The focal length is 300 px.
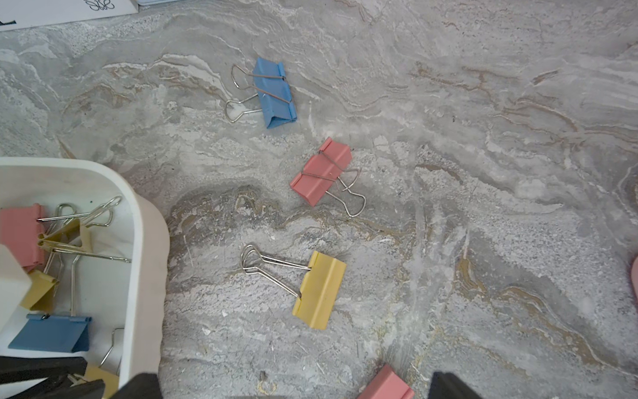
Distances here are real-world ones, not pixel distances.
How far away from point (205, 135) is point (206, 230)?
78 mm

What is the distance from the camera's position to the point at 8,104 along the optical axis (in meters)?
0.260

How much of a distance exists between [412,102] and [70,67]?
1.036ft

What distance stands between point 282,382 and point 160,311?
0.355 feet

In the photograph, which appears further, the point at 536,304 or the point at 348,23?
the point at 348,23

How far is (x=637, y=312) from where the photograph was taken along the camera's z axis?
0.245 m

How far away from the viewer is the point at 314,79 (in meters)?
0.272

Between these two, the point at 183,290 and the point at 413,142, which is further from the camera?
the point at 413,142

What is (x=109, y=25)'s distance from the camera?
0.910ft

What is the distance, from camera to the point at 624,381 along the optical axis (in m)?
0.236

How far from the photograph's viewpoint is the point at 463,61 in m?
0.279

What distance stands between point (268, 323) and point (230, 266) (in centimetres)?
5.4

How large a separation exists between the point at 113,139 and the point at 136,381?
0.243 m

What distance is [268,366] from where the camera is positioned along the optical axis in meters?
0.227

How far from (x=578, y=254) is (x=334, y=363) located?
21.2 cm

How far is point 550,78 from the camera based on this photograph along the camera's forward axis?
279 mm

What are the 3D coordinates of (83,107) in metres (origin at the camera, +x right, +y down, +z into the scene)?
(-0.216, -0.078, 0.261)

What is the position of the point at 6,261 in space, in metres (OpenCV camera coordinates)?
(-0.134, 0.025, 0.116)

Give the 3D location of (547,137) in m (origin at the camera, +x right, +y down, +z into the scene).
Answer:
(0.191, -0.047, 0.269)

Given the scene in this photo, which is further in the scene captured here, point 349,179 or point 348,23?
point 348,23

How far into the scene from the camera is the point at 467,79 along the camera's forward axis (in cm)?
27.6
